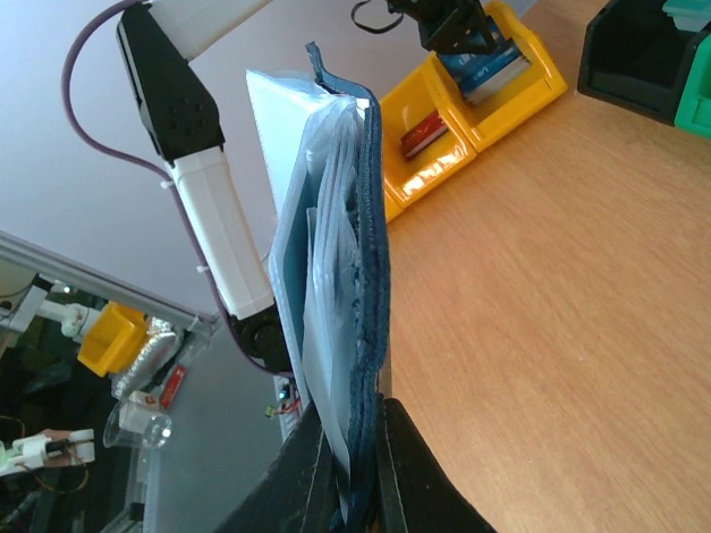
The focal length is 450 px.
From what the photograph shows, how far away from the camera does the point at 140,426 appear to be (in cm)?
86.6

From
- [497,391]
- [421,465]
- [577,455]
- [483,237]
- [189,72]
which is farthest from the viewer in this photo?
[483,237]

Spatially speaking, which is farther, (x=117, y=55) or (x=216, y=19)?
(x=117, y=55)

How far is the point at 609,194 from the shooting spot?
431 millimetres

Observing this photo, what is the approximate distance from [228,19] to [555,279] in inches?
15.68

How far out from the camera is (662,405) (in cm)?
32.9

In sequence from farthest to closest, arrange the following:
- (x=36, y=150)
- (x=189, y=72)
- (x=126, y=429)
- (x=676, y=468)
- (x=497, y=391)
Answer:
(x=126, y=429), (x=36, y=150), (x=497, y=391), (x=189, y=72), (x=676, y=468)

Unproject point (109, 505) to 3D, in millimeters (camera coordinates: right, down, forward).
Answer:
(-1630, 1581, 2918)

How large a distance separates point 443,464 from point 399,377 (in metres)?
0.112

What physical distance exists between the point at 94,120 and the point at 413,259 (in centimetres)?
50.1

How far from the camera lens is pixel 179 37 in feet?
1.298

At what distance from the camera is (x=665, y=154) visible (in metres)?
0.409

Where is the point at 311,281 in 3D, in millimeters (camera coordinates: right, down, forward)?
(-8, 3, 79)

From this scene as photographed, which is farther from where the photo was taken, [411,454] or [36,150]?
[36,150]

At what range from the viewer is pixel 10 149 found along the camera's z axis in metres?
0.631

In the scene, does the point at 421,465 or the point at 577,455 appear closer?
the point at 421,465

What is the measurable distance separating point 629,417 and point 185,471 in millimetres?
687

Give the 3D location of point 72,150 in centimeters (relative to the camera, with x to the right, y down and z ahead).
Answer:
(-42.4, -17.4, 65.6)

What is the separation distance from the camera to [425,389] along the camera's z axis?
19.02 inches

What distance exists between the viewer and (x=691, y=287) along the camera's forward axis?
349 millimetres

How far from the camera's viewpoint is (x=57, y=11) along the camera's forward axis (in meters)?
0.550

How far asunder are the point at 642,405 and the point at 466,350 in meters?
0.166

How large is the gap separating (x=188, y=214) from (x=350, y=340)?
0.421 m
